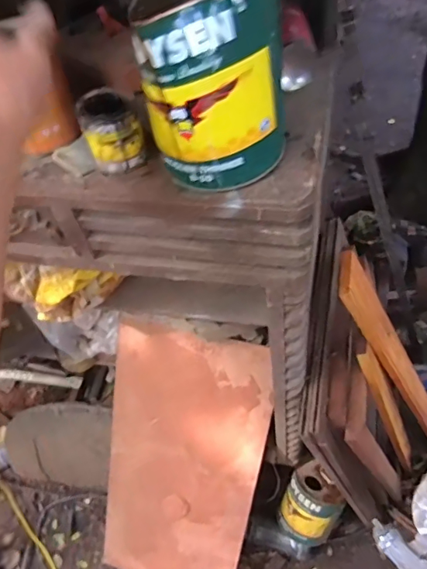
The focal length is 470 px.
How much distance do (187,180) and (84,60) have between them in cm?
28.3

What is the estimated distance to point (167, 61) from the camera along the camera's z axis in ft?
1.488

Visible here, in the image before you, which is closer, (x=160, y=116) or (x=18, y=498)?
(x=160, y=116)

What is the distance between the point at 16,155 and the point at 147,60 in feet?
0.543

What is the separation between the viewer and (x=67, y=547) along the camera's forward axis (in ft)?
4.790

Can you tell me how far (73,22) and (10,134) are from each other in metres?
0.662

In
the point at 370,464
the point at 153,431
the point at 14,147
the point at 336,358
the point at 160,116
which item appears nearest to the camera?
the point at 14,147

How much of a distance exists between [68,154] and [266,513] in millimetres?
1163

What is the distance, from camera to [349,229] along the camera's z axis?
1.472m

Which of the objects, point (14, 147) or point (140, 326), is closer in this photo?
point (14, 147)

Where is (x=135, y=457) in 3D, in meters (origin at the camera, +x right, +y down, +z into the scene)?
(-0.204, 0.453, 1.218)

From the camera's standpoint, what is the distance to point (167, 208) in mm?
618

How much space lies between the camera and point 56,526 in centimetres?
149.3

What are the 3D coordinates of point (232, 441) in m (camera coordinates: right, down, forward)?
(0.048, 0.388, 1.143)

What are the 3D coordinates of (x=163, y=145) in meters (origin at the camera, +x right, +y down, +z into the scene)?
(-0.057, -0.158, 0.554)

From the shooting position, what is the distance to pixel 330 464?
977 millimetres

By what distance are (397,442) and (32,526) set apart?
115.2 cm

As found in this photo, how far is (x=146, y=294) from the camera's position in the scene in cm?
96.6

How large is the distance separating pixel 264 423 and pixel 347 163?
1.438 meters

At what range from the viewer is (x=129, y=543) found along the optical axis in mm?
1328

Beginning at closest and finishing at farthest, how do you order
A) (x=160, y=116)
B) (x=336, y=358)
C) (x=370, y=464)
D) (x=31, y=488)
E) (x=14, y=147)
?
1. (x=14, y=147)
2. (x=160, y=116)
3. (x=336, y=358)
4. (x=370, y=464)
5. (x=31, y=488)

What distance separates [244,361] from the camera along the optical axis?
107.2 cm

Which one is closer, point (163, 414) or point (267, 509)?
point (163, 414)
